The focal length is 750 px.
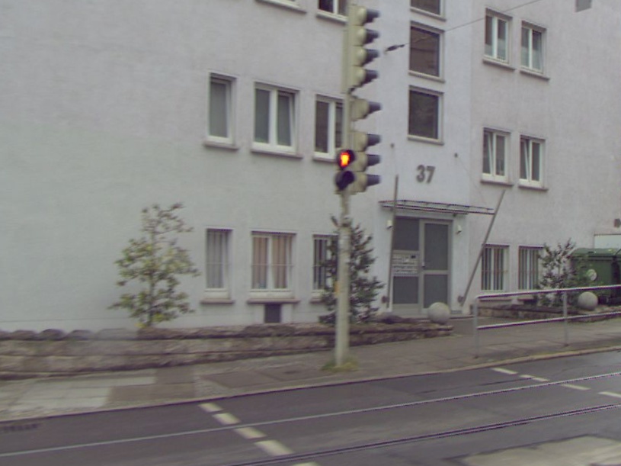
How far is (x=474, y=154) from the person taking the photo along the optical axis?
18.0m

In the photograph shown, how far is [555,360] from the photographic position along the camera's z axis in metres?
11.0

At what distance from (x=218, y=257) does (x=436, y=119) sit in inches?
254

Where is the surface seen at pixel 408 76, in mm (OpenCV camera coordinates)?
(2204, -3353, 16737)

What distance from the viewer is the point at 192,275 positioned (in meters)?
13.5

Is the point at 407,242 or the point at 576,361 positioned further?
the point at 407,242

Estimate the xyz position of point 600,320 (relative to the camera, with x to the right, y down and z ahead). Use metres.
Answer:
(6.07, 1.77, 15.62)

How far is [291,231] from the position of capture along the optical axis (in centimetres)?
1486

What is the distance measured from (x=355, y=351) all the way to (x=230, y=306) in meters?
3.30

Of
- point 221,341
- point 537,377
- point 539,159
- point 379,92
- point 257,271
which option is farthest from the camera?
point 539,159

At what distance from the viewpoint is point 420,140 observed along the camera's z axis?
16915 mm

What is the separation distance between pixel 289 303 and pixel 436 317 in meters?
2.99

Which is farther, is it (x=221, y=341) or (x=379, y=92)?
(x=379, y=92)

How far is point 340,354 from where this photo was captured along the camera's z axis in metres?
10.5

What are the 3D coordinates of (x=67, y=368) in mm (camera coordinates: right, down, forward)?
(-3266, 1757, 10159)

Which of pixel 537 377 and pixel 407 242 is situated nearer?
pixel 537 377

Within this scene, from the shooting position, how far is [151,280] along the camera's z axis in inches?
455

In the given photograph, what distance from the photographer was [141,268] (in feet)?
38.7

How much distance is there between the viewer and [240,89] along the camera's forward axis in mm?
14074

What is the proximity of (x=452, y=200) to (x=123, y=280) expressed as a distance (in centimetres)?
824

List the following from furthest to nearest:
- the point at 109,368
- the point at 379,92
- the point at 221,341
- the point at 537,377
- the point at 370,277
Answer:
the point at 379,92 → the point at 370,277 → the point at 221,341 → the point at 109,368 → the point at 537,377

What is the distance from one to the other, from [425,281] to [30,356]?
33.0 ft

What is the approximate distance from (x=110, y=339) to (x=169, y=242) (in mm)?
3090
